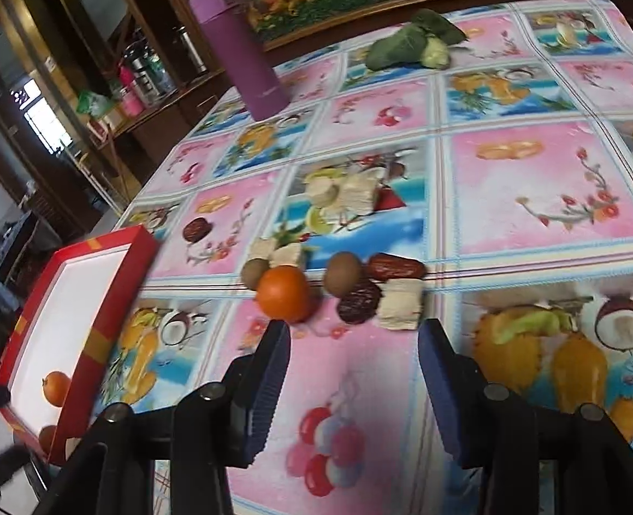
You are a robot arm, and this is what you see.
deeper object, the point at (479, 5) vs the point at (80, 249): point at (479, 5)
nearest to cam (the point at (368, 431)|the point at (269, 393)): point at (269, 393)
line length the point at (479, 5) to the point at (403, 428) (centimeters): 128.1
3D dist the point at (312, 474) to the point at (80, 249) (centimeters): 45.3
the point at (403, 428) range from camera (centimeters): 13.3
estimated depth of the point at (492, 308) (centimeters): 15.0
